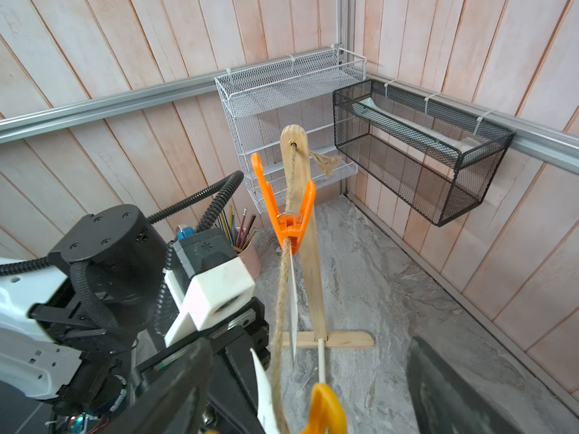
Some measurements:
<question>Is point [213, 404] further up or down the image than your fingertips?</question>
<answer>Down.</answer>
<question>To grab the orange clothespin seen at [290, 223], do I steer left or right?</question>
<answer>Left.</answer>
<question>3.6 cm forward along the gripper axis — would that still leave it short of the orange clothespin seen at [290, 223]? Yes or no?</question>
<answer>Yes.</answer>
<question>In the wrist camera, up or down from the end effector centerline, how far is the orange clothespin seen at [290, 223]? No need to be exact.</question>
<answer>1 cm up.</answer>
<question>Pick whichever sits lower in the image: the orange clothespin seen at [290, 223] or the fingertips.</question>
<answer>The fingertips.</answer>
